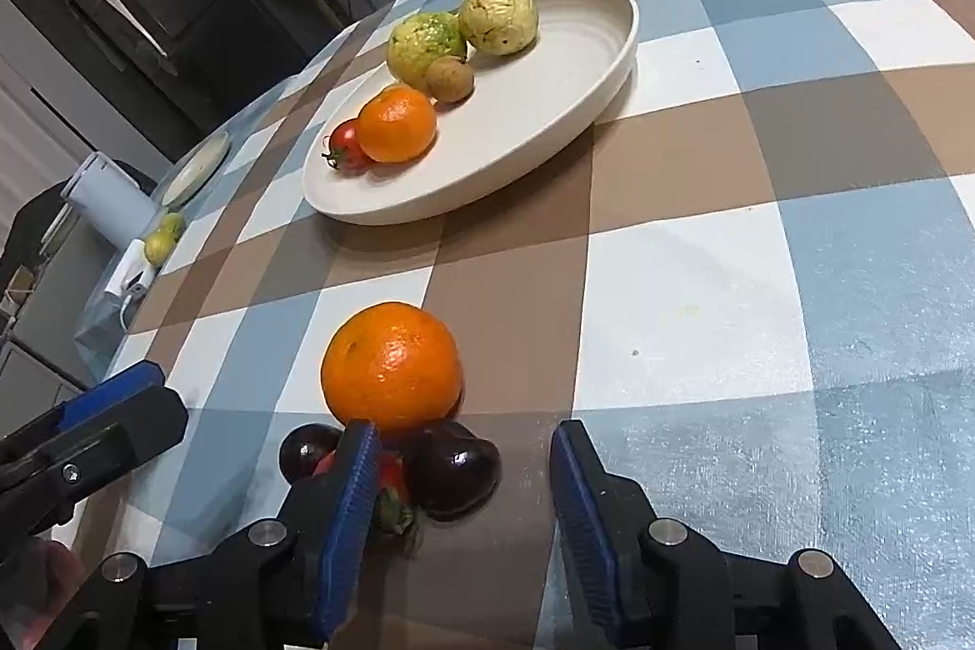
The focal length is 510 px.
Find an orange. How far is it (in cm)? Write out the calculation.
Position in the image: (389, 365)
Endpoints: (323, 390), (455, 346)
Apparent span = √((455 − 323)² + (390 − 346)²) = 139 px
Physical span ≈ 4.1 cm
Depth = focal length × physical span ÷ apparent span = 510 × 4.1 ÷ 139 = 15.0 cm
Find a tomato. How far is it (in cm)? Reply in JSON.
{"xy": [343, 154], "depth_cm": 26.7}
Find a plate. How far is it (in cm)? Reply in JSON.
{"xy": [532, 102], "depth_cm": 23.5}
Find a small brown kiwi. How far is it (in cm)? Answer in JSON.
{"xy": [449, 79], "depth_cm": 25.8}
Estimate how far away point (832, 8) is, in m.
0.168
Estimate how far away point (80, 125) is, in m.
2.439
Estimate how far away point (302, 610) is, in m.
0.063
